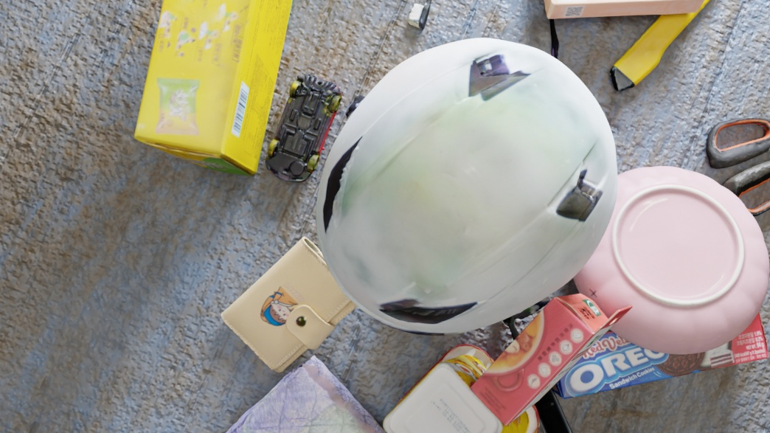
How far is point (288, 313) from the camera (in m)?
0.63
